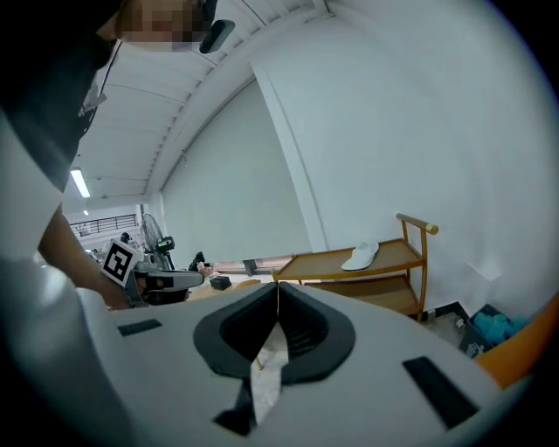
Q: When you look at this picture and think about how far things are from the camera, which would you say is nearer, point <279, 229> or point <326, 183>?
A: Point <326, 183>.
Q: How much distance lies between point <279, 229> and point <385, 214>, point to point?
A: 0.782 m.
Q: How far does point <197, 117> sit from point <226, 164>?
A: 0.968 m.
Q: How far back from the lens is point <385, 214>?
A: 0.594 m.
Q: Calculate the distance from point <348, 267> to point <287, 257>.
A: 0.863 m.
Q: For this image, determine the depth of point <197, 117>.
A: 1.363 m.
Q: Need to know the nearer one: point <287, 257> or point <348, 267>.
A: Point <348, 267>.
Q: Please report the distance between the lens and point <226, 164>.
A: 1.328 m.
